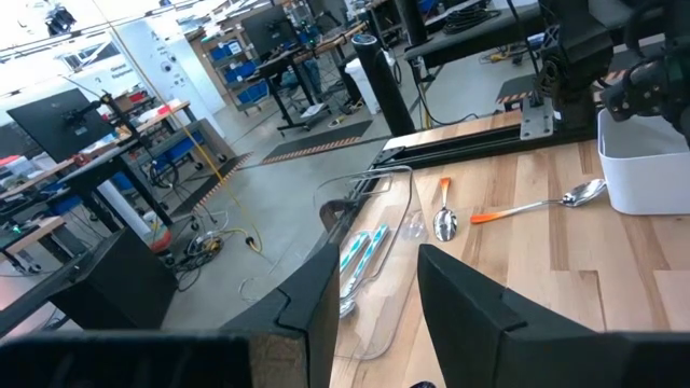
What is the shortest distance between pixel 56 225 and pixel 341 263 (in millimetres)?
2477

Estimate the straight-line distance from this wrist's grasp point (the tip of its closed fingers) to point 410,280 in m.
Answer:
0.369

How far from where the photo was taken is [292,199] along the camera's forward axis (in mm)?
3097

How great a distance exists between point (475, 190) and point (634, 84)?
25.0 centimetres

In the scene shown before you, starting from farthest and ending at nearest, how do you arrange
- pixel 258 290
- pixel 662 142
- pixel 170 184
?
pixel 170 184 > pixel 258 290 > pixel 662 142

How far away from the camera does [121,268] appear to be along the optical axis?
7.122 feet

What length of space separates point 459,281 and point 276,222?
2847 mm

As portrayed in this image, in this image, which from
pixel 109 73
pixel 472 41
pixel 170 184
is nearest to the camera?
pixel 472 41

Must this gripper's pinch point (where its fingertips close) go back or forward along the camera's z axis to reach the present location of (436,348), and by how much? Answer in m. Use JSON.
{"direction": "back", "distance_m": 0.020}

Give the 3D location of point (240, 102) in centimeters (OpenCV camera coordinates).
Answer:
(-177.8, -156.4, 577.9)

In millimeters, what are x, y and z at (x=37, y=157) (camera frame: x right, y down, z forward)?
(-2995, -378, 3325)

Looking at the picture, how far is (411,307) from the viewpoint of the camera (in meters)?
0.422

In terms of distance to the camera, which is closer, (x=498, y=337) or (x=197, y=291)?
(x=498, y=337)

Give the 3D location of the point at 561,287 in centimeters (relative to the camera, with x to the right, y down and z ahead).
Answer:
(22.2, 9.4, 36.0)

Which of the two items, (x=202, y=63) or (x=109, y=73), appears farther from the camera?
(x=202, y=63)

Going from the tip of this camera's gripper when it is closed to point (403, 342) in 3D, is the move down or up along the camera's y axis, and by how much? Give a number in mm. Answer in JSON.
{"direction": "down", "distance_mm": 142}

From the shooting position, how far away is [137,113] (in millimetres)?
4315

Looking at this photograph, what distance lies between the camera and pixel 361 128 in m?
3.892

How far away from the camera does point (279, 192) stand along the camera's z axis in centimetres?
336.1

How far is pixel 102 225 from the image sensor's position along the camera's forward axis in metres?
3.055

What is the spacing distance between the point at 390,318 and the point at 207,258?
2.716 m

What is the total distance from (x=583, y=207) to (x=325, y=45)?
4.422m

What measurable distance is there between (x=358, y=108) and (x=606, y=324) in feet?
14.465

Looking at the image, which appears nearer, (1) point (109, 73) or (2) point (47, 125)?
(2) point (47, 125)

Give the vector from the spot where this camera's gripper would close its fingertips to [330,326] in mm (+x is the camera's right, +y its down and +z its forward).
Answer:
(-14, 11, -28)

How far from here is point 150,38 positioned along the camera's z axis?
4.788 meters

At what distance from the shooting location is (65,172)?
306.9cm
